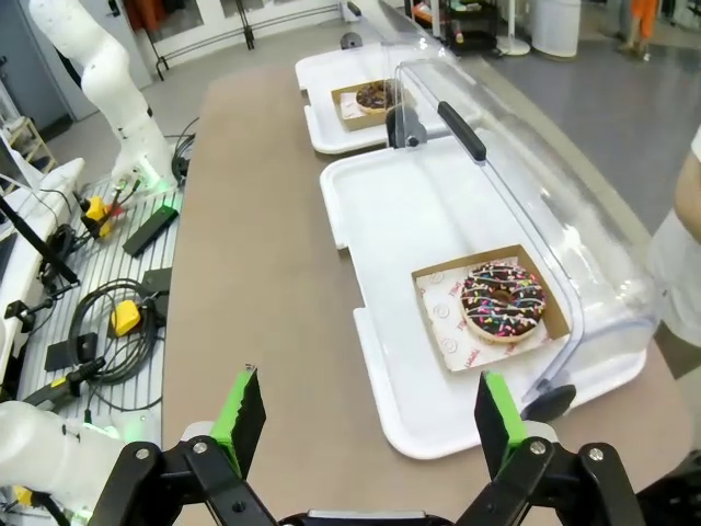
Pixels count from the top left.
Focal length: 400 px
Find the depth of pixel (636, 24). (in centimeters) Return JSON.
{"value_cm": 260.7}
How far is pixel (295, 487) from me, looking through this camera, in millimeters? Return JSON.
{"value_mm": 356}
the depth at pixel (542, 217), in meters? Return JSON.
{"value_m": 0.277}
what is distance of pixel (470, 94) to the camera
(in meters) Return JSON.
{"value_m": 0.400}
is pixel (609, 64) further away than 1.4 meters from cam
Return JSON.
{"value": true}
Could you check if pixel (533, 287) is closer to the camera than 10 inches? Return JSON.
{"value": false}
